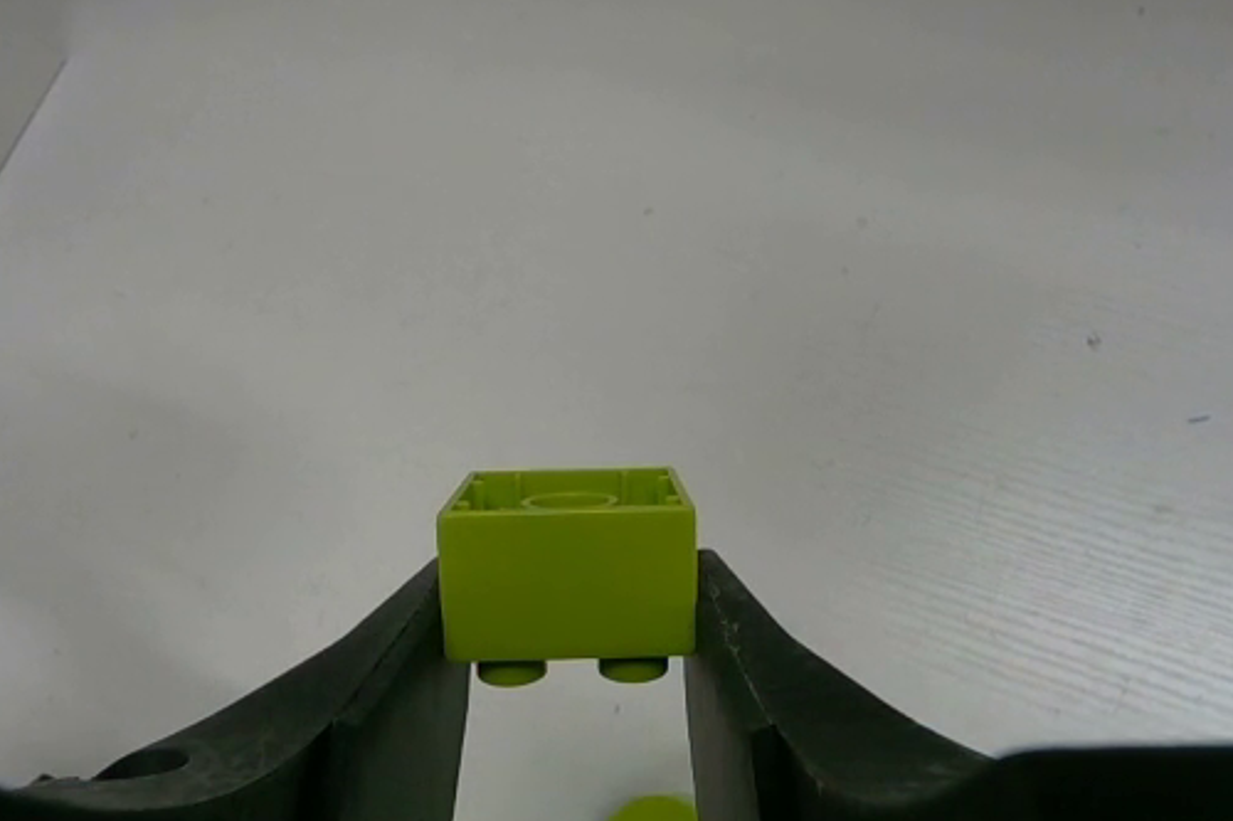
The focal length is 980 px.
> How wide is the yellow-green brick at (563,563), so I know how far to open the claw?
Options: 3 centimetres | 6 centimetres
3 centimetres
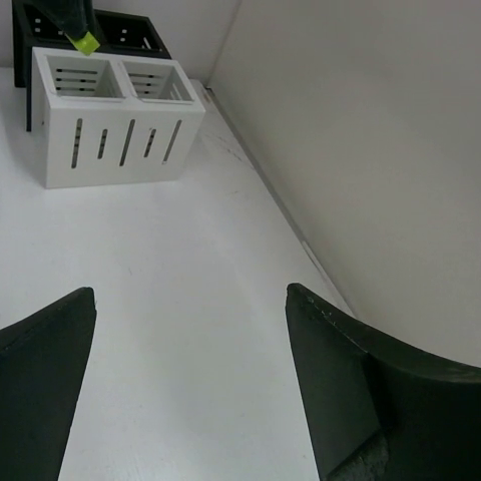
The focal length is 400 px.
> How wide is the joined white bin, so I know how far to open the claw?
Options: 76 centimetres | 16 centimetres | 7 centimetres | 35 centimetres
16 centimetres
